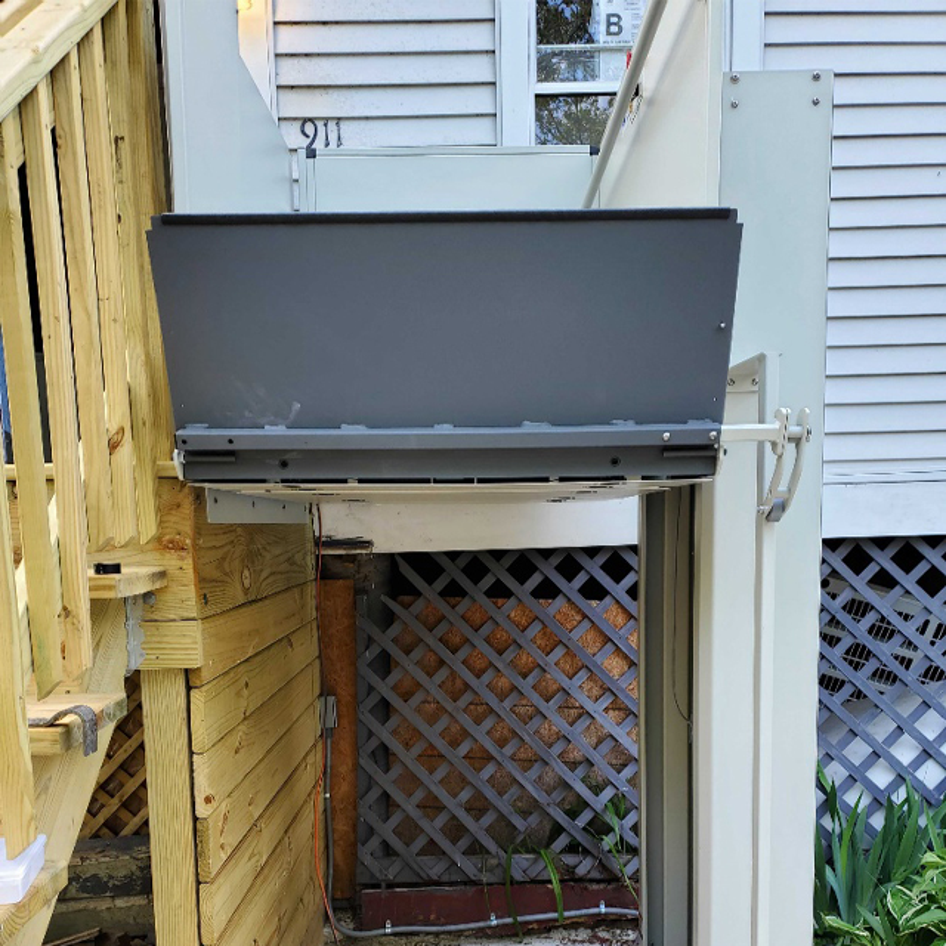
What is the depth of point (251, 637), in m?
1.480
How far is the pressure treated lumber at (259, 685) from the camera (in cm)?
145.1
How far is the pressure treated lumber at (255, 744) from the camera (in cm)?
145.4
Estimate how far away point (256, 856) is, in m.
1.441
